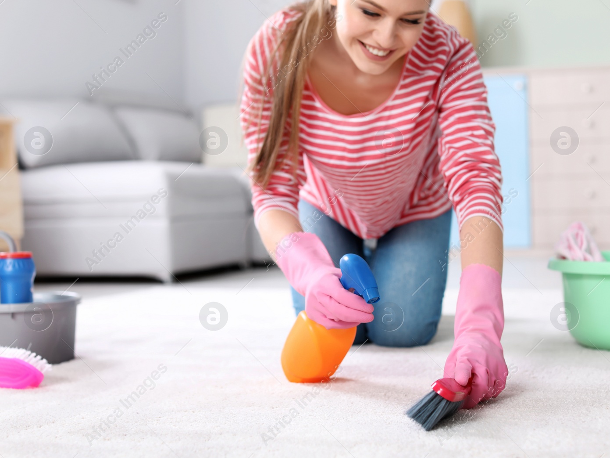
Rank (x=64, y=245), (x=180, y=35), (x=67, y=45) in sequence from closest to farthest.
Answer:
(x=64, y=245) < (x=67, y=45) < (x=180, y=35)

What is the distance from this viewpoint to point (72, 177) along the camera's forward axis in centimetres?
235

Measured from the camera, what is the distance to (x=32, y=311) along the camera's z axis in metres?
1.06

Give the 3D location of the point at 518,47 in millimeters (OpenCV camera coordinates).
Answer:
(1089, -926, 3211)

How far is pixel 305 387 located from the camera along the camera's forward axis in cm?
91

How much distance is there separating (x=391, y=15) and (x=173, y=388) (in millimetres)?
617

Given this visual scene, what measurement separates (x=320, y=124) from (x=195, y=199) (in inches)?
54.7

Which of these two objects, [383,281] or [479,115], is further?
[383,281]

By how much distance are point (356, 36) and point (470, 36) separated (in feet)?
7.46

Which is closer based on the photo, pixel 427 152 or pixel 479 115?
pixel 479 115

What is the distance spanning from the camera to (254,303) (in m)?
1.79

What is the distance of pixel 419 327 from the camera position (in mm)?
1214

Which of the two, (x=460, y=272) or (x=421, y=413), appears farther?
(x=460, y=272)

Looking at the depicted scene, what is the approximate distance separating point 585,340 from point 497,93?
1.97 m

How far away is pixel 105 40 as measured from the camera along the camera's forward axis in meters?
3.17

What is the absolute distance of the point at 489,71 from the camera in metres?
2.85

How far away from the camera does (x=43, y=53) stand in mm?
2828

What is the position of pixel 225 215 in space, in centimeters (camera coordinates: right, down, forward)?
(-33, -5, 257)

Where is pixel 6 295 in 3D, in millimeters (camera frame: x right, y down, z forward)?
(-533, 118, 1118)

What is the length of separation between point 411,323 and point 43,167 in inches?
72.0

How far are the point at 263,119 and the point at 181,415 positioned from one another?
483 mm

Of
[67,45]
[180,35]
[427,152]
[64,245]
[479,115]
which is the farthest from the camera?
[180,35]

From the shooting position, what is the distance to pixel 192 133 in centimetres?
332
